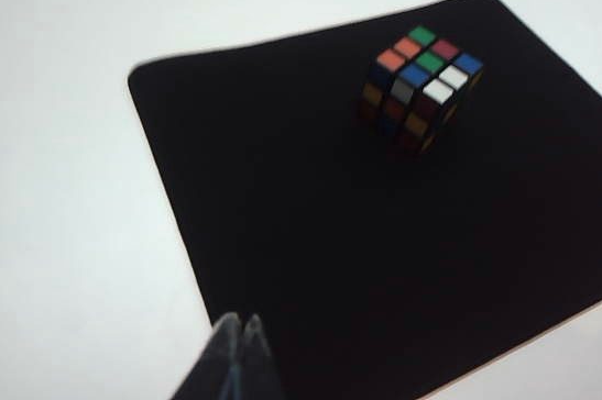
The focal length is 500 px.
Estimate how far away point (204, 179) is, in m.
0.330
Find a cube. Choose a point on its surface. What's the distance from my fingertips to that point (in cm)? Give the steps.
Where the fingertips would meet: at (241, 337), depth ≈ 9.5 cm
Cube: at (420, 78), depth ≈ 33.0 cm
Ahead = object depth - fingertip depth = 33.0 - 9.5 = 23.5 cm
Right of the fingertips ≈ 9.6 cm
Down from the fingertips ≈ -7.7 cm
Total distance = √(ahead² + right² + down²) = √(23.5² + 9.6² + (-7.7)²) = 26.5 cm
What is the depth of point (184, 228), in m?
0.308
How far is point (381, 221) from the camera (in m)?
0.325
